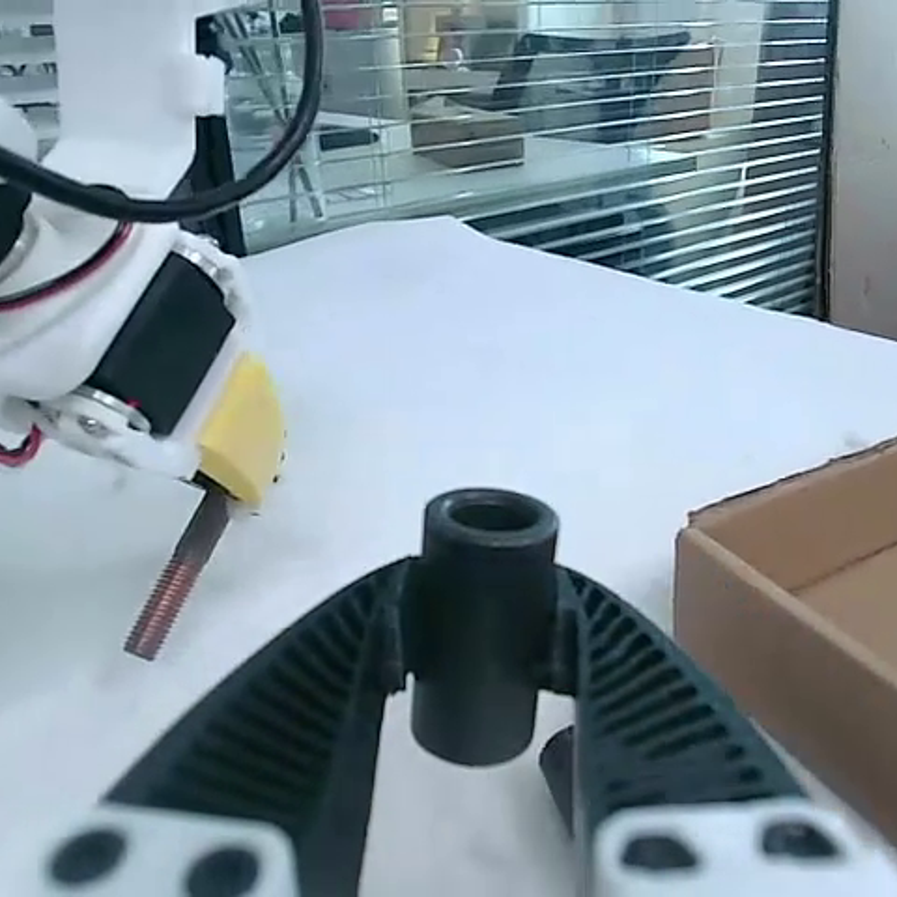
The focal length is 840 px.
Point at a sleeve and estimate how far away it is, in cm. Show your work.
Position in the image: (486, 617)
Edges: (463, 765), (492, 490)
Size in pixels = sqrt((492 - 463)^2 + (765 - 490)^2) = 277 px
Physical size: about 4.1 cm
Depth = focal length * physical size / size in pixels = 840 * 4.1 / 277 = 12.4 cm
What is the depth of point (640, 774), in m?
0.086
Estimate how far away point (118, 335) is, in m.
0.161
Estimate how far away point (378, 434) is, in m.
0.339
